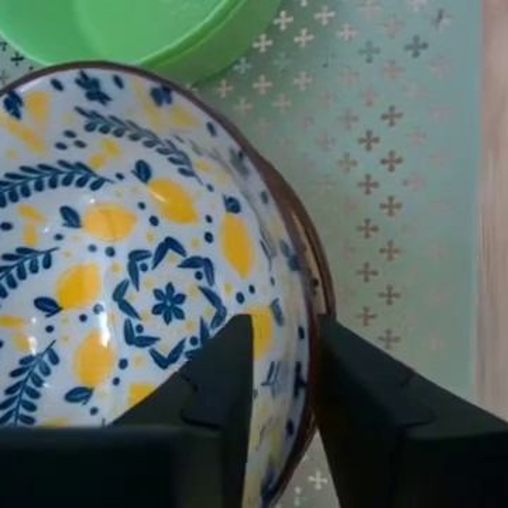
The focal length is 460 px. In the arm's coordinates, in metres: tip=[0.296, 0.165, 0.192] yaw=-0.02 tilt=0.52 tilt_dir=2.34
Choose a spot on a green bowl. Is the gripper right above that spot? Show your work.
Green bowl: at (116, 30)
Where the gripper would land: (374, 290)
Error right in the image ≈ -0.082 m
Error up in the image ≈ 0.112 m
Image right, in the arm's axes = (cos(yaw), sin(yaw)) = (cos(-0.02), sin(-0.02)) = (1.000, -0.020)
Image up, in the arm's axes = (-sin(yaw), cos(yaw)) = (0.020, 1.000)
Move = error right · image right + error up · image up = -0.082 · (1.000, -0.020) + 0.112 · (0.020, 1.000) = (-0.080, 0.114) m
Goal = tip + move = (0.296, 0.165) + (-0.080, 0.114) = (0.216, 0.279) m
Length of the move = √((-0.080)² + 0.114²) = 0.139 m
Lined up (within 0.02 m)? 0.139 ≥ 0.02, so no
